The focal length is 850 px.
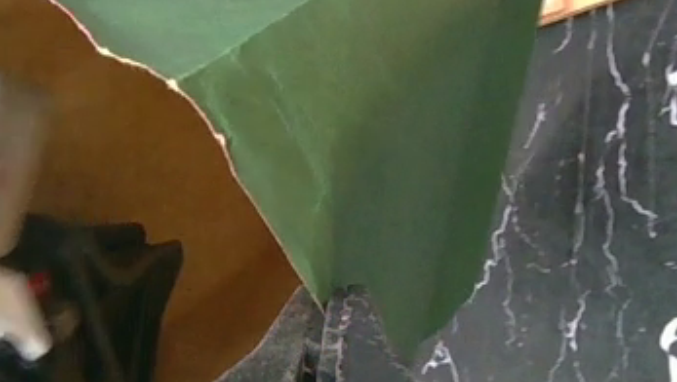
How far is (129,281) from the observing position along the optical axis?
0.850ft

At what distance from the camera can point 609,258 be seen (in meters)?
0.458

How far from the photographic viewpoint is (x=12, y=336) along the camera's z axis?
0.669 ft

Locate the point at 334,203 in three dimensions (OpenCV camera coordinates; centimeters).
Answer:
(-0.1, 0.2, 15.3)

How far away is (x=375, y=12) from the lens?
0.555 feet

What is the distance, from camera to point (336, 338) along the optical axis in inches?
4.59

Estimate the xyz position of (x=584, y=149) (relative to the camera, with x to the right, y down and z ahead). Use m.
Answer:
(0.138, -0.024, 0.471)

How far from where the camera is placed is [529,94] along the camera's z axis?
494 millimetres

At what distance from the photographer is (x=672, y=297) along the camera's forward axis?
0.435 m

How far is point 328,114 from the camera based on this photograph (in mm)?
152

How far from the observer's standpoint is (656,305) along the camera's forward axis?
0.440 meters

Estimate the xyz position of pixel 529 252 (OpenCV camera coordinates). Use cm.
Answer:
(11.2, 3.6, 48.9)
